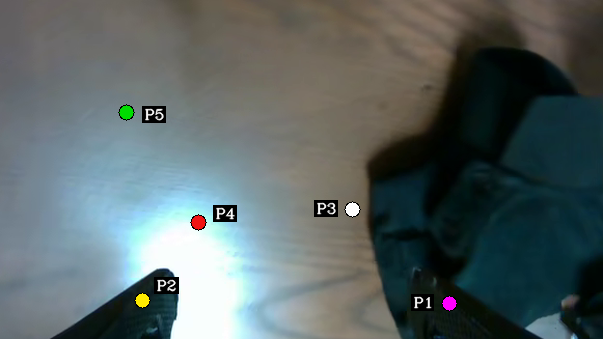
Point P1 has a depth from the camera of 7.4 centimetres.
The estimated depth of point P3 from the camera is 27.5 centimetres.
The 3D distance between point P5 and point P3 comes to 17.9 centimetres.
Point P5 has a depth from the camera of 20.0 centimetres.
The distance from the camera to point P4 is 23.6 centimetres.
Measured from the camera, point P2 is 7.7 centimetres away.
